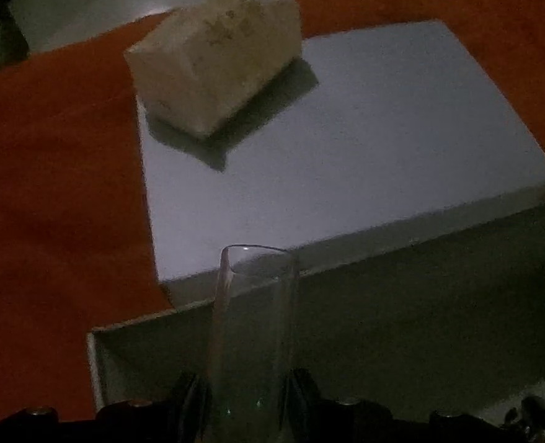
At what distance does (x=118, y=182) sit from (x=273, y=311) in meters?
0.33

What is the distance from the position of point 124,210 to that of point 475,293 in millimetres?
305

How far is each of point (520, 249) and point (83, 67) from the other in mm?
529

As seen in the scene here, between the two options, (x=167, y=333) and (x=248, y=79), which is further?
(x=248, y=79)

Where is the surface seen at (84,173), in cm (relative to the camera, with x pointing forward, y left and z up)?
(43.9, 18.8, 5.1)

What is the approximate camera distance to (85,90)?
20.21 inches

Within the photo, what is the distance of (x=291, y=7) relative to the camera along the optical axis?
1.228ft

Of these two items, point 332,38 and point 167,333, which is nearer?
point 167,333

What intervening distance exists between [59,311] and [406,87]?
14.53 inches

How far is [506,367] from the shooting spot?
291 mm

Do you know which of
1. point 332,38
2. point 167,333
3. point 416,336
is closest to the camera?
point 167,333

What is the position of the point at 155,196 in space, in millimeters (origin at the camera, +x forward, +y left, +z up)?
(373, 96, 21)

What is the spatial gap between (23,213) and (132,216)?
0.12m

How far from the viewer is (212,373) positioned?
133mm

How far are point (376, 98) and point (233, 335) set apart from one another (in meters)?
0.32

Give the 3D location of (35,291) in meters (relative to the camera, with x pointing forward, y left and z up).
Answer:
(0.370, 0.210, -0.059)

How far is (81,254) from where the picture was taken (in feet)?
1.27

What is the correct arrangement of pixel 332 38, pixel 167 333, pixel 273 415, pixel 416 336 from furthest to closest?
1. pixel 332 38
2. pixel 416 336
3. pixel 167 333
4. pixel 273 415

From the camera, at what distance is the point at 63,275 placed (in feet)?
1.24

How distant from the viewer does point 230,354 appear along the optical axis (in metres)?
0.14

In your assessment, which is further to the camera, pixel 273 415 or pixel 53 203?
pixel 53 203

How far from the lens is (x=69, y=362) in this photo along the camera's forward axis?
13.02 inches

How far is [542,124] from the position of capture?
420 millimetres
